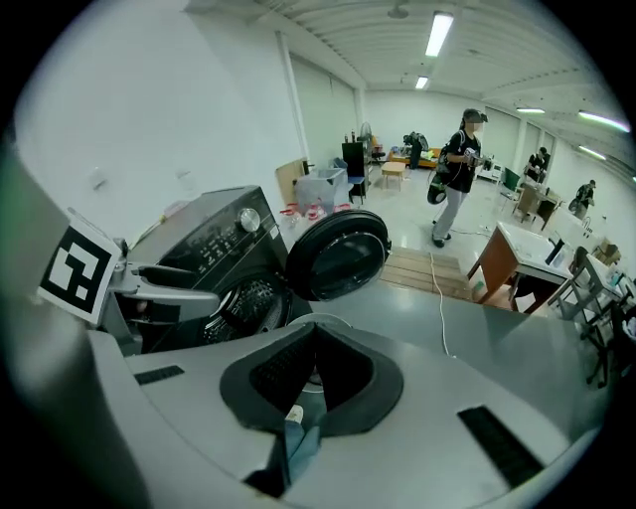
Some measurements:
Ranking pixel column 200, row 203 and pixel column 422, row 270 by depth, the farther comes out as pixel column 422, row 270.
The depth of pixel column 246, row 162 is 44.7 inches.
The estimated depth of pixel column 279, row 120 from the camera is 51.1 inches.
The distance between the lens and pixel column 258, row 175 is 50.6 inches.
